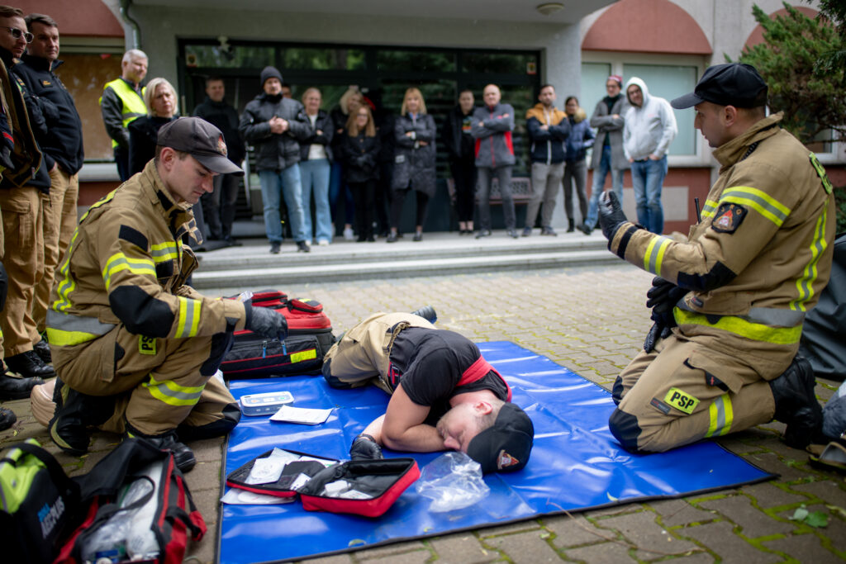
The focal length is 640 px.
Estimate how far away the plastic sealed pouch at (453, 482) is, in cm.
272.9
